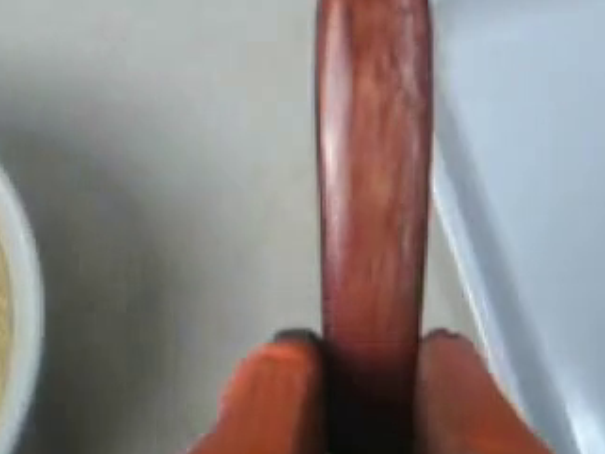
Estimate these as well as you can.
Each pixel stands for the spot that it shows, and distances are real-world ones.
line length the spot at pixel (x=504, y=166) to the spot at pixel (x=89, y=38): 130 millimeters
depth of the spot at pixel (x=262, y=125): 276 millimeters
Distance (the spot at pixel (x=432, y=370), the spot at pixel (x=364, y=291)): 12 millimeters
depth reading for the spot at pixel (x=364, y=291): 102 millimeters
range offset the spot at pixel (x=504, y=166) behind the spot at pixel (x=432, y=370): 175 millimeters
the spot at pixel (x=89, y=38) depth: 275 millimeters
